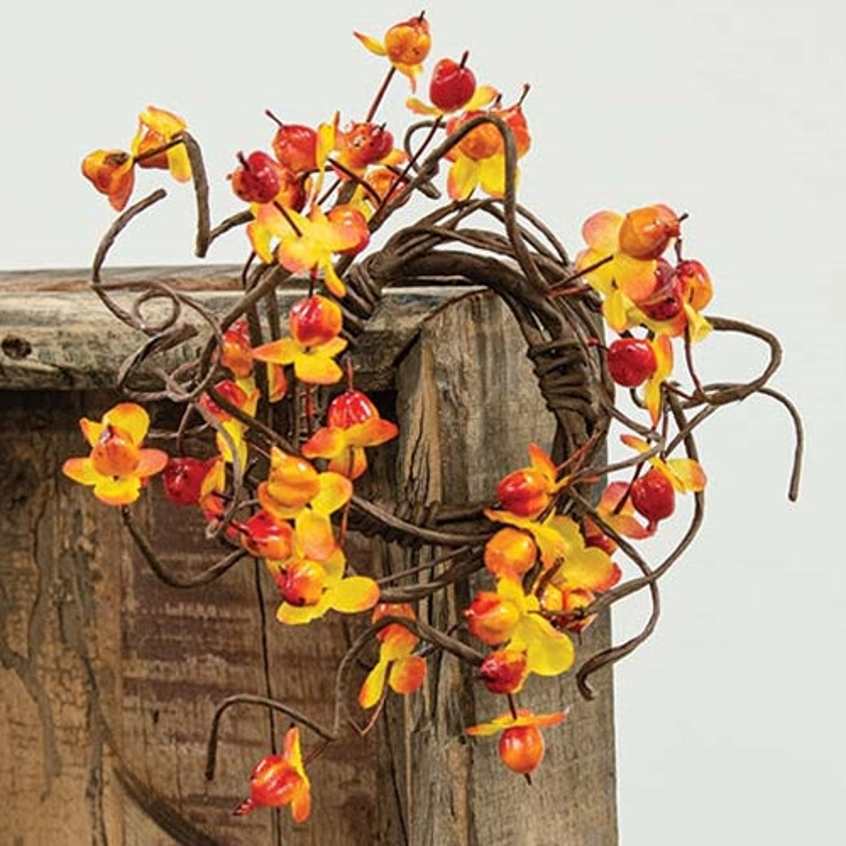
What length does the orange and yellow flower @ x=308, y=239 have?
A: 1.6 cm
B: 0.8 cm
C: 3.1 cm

C

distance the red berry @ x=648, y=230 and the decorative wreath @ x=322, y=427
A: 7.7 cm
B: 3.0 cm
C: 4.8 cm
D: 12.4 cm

D

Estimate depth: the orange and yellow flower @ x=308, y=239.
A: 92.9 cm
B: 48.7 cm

A

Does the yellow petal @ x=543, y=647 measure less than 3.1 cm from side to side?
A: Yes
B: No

A

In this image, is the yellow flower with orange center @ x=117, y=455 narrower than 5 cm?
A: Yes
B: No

A

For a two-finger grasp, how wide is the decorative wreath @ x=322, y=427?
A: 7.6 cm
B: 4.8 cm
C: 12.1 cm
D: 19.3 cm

D

